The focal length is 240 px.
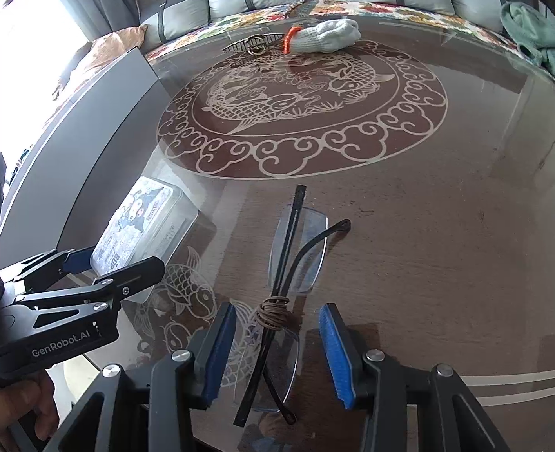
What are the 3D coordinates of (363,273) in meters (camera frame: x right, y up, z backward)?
(0.050, -0.027, -0.132)

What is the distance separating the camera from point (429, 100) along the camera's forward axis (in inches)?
7.41

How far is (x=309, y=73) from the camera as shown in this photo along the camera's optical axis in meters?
0.251

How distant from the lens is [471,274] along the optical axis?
111 mm

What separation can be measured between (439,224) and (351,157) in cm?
8.1

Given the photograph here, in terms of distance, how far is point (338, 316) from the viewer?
0.101 metres

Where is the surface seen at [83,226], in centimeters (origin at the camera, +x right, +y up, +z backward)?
(-24.8, 0.6, -23.7)

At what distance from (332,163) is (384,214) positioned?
56mm

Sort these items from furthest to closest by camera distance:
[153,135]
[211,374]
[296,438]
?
[153,135], [296,438], [211,374]

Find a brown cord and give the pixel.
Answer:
[271, 312]

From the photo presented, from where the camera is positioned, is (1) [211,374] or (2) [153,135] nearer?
(1) [211,374]

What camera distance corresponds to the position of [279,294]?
13.7cm

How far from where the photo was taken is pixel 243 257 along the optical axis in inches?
6.16

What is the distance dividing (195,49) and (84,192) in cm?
44.3

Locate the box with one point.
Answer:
[142,222]

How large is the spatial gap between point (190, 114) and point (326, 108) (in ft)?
0.559

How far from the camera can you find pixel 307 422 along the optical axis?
0.324 ft

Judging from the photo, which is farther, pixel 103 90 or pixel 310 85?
pixel 103 90

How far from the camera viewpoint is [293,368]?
117 mm
